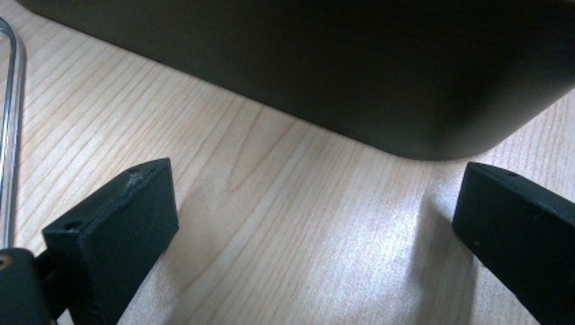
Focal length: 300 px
[INFO] the spot at pixel <246, 133> depth (centimetres): 11
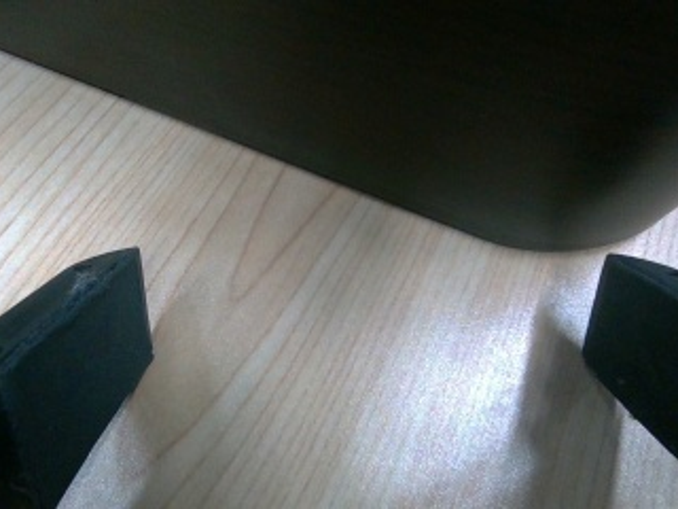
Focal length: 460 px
[INFO] the spot at pixel <323, 274> depth (centimetres): 10
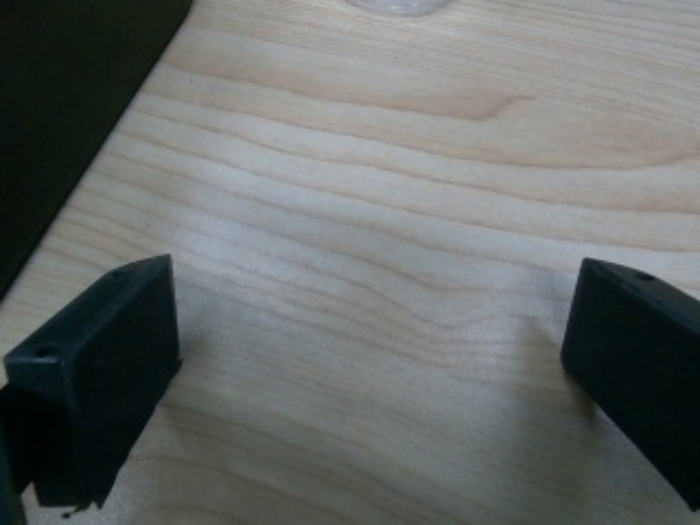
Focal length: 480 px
[INFO] the spot at pixel <132, 99> depth (centimetres): 13
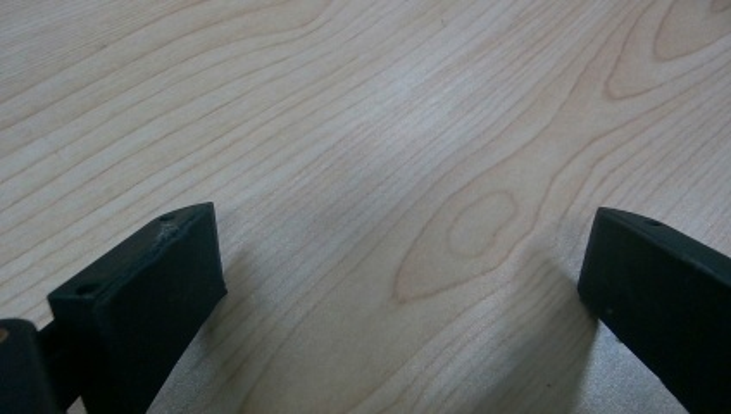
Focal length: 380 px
[INFO] the spot at pixel <345, 47> depth (centimetres): 13
